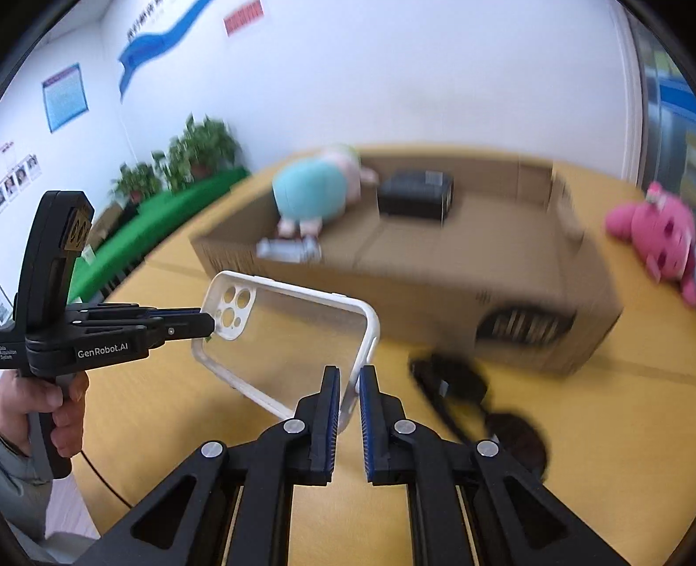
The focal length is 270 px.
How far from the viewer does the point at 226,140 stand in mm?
1087

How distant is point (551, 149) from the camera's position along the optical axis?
586 mm

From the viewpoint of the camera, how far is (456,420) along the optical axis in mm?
161

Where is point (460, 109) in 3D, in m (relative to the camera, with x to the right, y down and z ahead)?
(0.343, -0.545, 0.661)

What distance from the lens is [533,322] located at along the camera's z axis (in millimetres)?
144

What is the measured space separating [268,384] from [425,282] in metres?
0.12

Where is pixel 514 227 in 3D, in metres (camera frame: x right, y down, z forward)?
(0.231, -0.081, 0.321)

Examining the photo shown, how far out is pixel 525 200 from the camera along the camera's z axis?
373 mm

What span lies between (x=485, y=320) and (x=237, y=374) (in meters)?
0.17

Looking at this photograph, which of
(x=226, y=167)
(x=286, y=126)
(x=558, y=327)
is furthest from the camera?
(x=226, y=167)

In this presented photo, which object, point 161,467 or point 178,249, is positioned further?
point 178,249

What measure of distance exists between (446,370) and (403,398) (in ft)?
0.13

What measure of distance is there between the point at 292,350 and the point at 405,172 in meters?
0.39

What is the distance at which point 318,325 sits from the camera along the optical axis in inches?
5.77

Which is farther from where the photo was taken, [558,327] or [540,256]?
[540,256]

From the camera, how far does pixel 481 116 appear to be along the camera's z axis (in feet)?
2.12

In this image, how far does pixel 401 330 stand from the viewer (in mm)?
217
